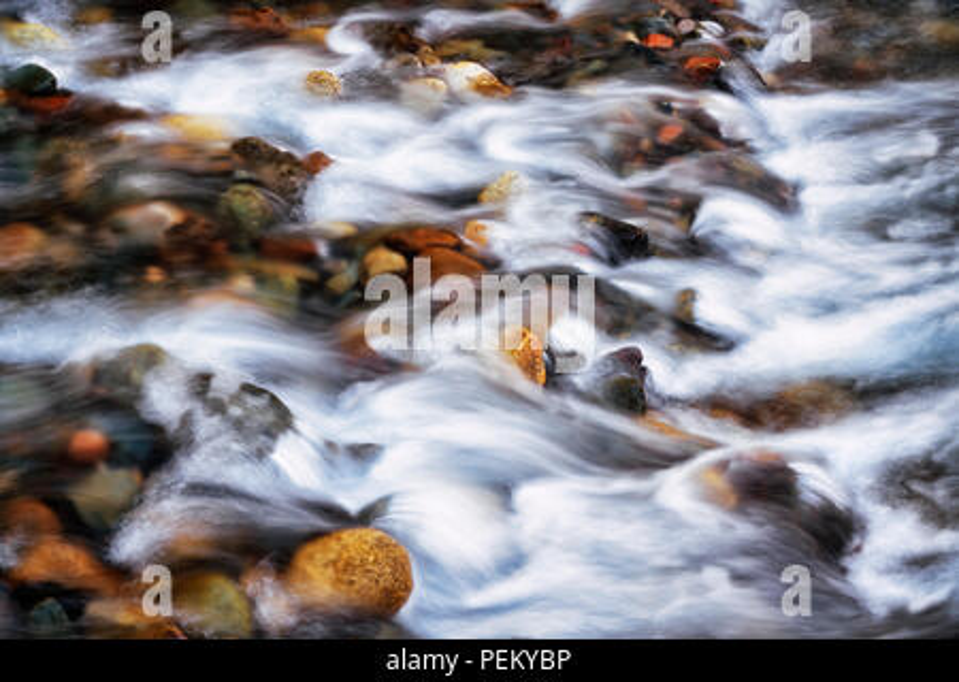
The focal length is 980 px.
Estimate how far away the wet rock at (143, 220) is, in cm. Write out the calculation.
Edges: (108, 219), (187, 219)
Actual span ≈ 35.0 cm
Apparent span = 187 - 108 = 79 px
Depth = focal length × actual span / apparent span = 980 × 35.0 / 79 = 434.2 cm
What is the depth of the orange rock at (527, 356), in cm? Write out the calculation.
Edges: (508, 348), (544, 384)
Actual span ≈ 19.4 cm
Apparent span = √((544 - 508)² + (384 - 348)²) = 51 px
Depth = focal length × actual span / apparent span = 980 × 19.4 / 51 = 372.8 cm
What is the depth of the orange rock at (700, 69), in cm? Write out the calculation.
Edges: (682, 65), (721, 65)
Actual span ≈ 25.6 cm
Apparent span = 721 - 682 = 39 px
Depth = focal length × actual span / apparent span = 980 × 25.6 / 39 = 643.3 cm
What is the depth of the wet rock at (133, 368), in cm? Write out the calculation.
Edges: (150, 343), (113, 396)
Actual span ≈ 21.7 cm
Apparent span = √((150 - 113)² + (396 - 343)²) = 65 px
Depth = focal length × actual span / apparent span = 980 × 21.7 / 65 = 327.2 cm
